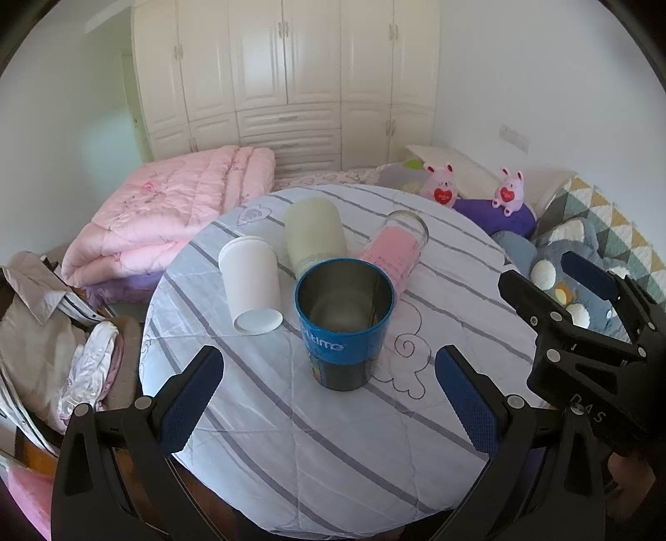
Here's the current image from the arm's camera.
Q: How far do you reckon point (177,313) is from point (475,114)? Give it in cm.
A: 181.5 cm.
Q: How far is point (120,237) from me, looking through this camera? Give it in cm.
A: 71.5 cm.
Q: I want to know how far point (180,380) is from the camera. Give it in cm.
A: 7.6 cm.
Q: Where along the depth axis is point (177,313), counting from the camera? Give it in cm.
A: 28.0 cm.
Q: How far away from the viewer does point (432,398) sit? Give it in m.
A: 0.206 m.
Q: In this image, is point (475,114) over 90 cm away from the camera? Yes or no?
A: Yes.
